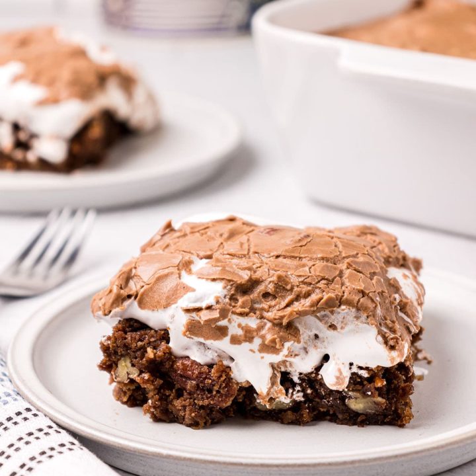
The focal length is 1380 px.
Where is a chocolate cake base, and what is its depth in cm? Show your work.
Location: (231, 398)
Opposite edges: (101, 369), (410, 409)
Size in the image = √((410 − 101)² + (409 − 369)²) = 312 px
Actual size ≈ 8.3 cm
Depth = focal length × actual size ÷ size in the image = 1380 × 8.3 ÷ 312 = 36.7 cm
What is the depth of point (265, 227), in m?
0.399
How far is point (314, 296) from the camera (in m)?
0.361
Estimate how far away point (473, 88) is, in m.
0.466
